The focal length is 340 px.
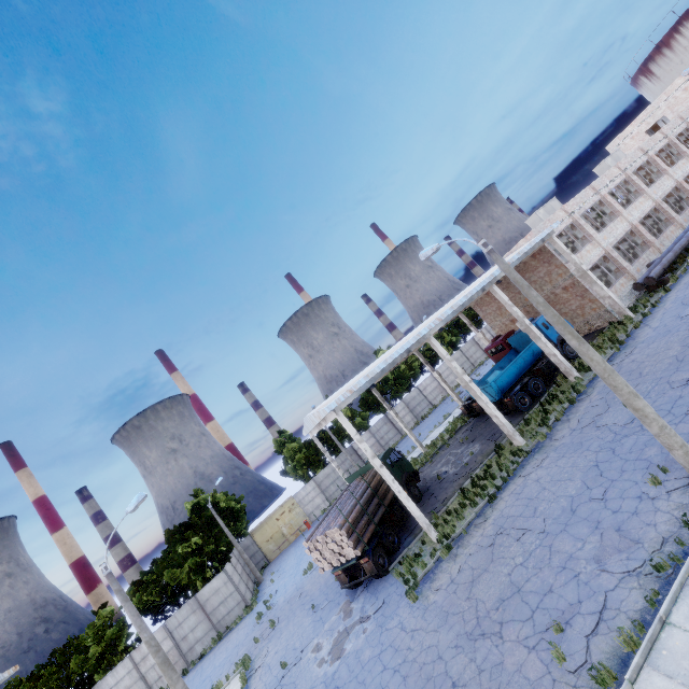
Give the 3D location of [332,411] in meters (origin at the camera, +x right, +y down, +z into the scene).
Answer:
(-0.64, 3.46, 17.70)

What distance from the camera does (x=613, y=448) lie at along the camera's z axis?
1322cm

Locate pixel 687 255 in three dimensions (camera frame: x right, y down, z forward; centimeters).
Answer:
(2631, -682, 2644)

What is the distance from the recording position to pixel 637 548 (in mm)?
9055

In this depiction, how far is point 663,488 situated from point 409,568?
10.0 meters

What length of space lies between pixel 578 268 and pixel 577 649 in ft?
76.2

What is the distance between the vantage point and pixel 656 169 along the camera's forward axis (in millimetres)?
32188

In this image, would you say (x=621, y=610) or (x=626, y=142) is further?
(x=626, y=142)

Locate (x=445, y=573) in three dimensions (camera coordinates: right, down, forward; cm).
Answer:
(409, 929, 1398)

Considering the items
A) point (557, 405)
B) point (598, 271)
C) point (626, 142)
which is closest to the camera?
point (557, 405)

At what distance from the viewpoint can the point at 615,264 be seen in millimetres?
26828

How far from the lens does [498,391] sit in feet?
73.9

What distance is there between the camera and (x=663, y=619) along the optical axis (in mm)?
7254

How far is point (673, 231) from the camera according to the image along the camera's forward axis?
29.2 metres

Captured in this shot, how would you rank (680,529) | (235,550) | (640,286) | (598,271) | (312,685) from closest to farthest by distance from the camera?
(680,529), (312,685), (640,286), (235,550), (598,271)

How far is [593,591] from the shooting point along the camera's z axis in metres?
8.90

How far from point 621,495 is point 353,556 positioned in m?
11.6

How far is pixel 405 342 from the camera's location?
19.1 meters

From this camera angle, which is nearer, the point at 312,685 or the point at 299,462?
the point at 312,685

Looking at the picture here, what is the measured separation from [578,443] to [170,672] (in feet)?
60.3

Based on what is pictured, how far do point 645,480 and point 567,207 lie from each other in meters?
24.2

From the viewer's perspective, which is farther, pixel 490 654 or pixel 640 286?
pixel 640 286

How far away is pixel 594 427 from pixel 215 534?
34.9 m
